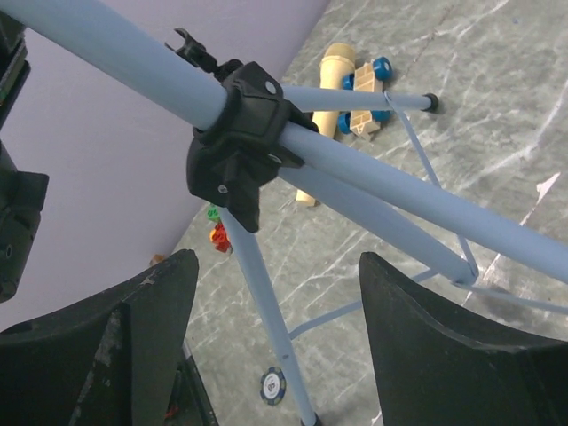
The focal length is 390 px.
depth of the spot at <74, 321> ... 79 mm.
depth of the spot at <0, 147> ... 221 mm.
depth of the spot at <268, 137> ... 140 mm.
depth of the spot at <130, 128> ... 656 mm.
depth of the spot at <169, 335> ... 118 mm.
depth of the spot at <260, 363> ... 465 mm.
